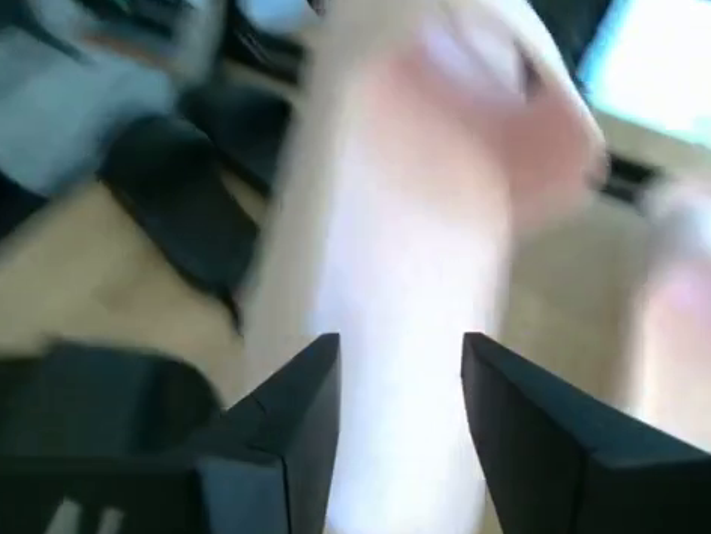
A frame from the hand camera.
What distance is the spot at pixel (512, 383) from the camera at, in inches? I'd say 3.1 inches.
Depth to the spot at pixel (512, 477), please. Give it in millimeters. Roughly 78 millimeters from the viewpoint.
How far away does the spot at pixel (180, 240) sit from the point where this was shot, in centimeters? 43.1 centimeters or so.
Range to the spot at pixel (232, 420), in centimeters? Roughly 6.6 centimeters.
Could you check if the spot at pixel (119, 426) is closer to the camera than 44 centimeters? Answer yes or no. yes
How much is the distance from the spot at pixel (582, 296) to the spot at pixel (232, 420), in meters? About 0.455 meters.
